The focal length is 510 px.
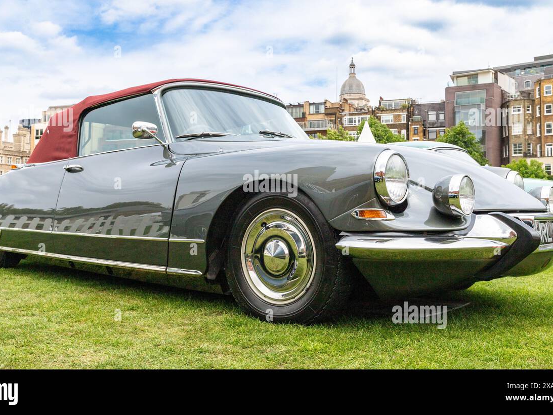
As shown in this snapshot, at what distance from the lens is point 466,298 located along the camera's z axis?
137 inches

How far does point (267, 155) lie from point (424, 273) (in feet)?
3.46

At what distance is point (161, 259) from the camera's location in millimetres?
3156

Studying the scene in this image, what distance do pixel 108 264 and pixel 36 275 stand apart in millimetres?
1455

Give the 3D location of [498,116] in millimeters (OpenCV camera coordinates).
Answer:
(24789, -10162, 57873)

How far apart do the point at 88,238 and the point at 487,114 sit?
60163mm

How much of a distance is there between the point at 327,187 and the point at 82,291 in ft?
7.23

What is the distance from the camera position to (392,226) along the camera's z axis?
2.42 meters

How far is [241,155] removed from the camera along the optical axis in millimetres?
2984

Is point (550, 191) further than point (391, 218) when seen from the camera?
Yes

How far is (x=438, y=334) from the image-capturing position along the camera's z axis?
255 cm

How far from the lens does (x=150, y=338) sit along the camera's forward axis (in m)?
2.51

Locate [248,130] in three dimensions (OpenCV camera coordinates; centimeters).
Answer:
(-21, -56, 376)

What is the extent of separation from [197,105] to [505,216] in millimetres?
2189

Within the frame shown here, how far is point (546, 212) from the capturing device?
9.94 ft

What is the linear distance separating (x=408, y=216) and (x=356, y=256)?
0.32m

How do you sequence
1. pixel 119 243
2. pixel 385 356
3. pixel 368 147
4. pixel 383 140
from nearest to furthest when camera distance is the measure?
pixel 385 356
pixel 368 147
pixel 119 243
pixel 383 140

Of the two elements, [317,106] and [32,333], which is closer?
[32,333]

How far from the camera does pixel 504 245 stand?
7.81ft

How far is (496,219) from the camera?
252cm

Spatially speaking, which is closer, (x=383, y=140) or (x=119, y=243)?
(x=119, y=243)

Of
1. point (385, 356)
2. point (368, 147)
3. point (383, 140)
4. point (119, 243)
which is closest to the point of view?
point (385, 356)

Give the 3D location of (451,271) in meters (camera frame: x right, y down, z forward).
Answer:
(0.81, 0.29, 2.40)
